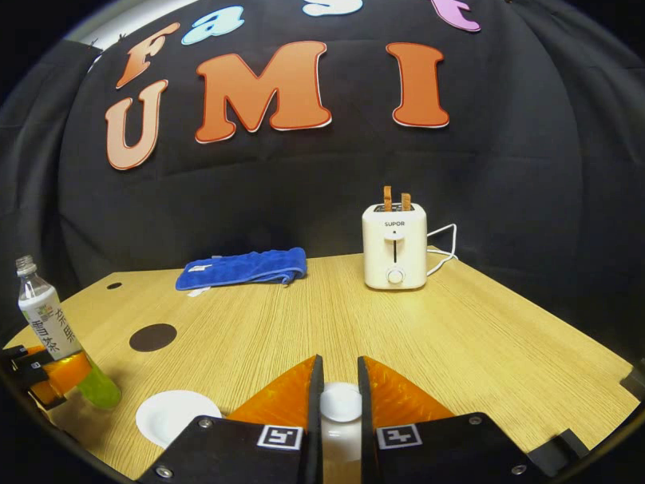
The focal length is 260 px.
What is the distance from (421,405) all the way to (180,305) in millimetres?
539

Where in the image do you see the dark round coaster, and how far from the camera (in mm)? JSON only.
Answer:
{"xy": [152, 336], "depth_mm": 344}

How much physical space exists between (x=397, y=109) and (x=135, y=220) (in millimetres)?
891

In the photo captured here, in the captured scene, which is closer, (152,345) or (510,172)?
(152,345)

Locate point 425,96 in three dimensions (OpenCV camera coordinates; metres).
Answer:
(0.275, -0.457, 0.550)

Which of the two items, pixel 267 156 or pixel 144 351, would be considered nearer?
pixel 144 351

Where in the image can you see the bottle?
[51,328]

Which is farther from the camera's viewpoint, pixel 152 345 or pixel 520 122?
pixel 520 122

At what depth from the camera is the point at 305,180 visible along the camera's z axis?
0.65 metres

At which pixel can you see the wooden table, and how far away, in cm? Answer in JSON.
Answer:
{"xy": [461, 351], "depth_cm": 25.7}

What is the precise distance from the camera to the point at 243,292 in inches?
21.38

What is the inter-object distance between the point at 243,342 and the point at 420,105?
2.425 feet

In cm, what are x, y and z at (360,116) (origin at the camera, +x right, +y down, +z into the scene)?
(9.5, -37.1, 58.1)

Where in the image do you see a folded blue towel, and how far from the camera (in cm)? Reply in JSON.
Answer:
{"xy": [242, 267], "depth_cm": 64.2}

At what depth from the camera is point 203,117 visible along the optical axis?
574mm

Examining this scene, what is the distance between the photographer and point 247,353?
31.2 centimetres

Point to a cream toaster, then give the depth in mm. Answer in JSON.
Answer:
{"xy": [394, 247], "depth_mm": 459}

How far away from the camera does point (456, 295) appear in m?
0.42

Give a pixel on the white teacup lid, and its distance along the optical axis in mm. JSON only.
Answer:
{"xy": [342, 404], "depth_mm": 98}

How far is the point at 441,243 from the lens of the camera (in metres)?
0.72

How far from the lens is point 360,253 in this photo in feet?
2.41

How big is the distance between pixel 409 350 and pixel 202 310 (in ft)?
1.30

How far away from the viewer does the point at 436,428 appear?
59 mm
